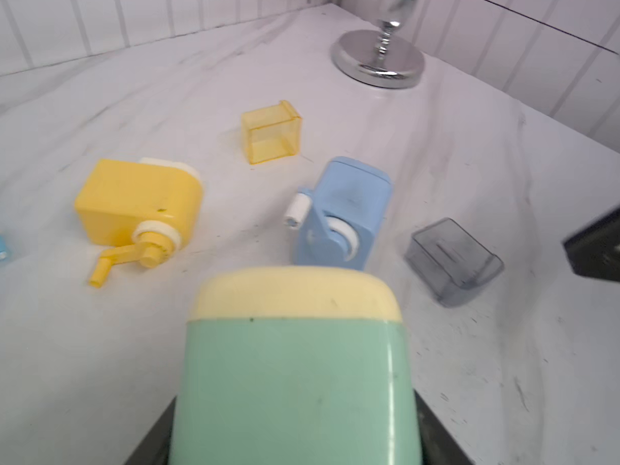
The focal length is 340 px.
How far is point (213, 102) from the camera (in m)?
0.428
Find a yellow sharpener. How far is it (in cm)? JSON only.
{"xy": [138, 201], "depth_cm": 25.4}
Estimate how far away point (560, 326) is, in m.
0.281
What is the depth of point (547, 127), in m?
0.484
